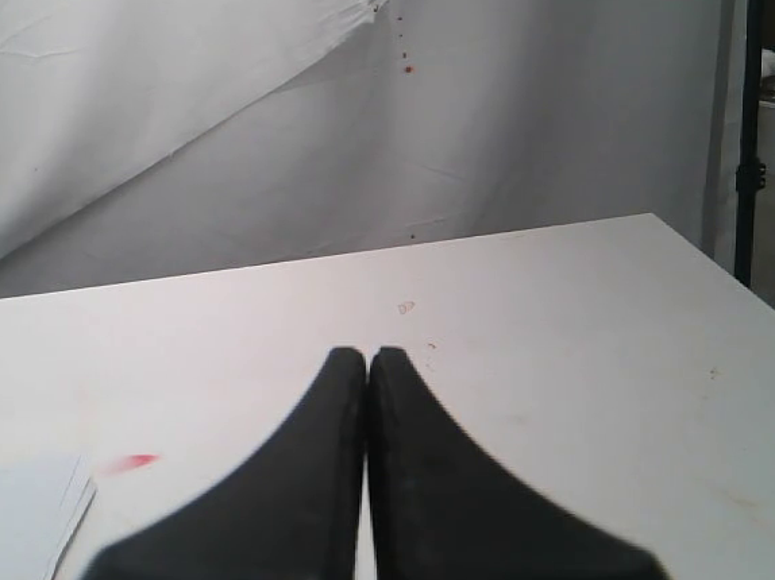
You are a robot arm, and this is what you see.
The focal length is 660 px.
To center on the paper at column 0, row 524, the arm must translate left.
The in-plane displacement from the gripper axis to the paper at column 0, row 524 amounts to 21.1 centimetres left and 22.2 centimetres down.
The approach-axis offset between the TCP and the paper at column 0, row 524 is 21.8 centimetres.
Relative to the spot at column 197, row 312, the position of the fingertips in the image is lower.
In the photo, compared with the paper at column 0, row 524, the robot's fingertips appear higher.
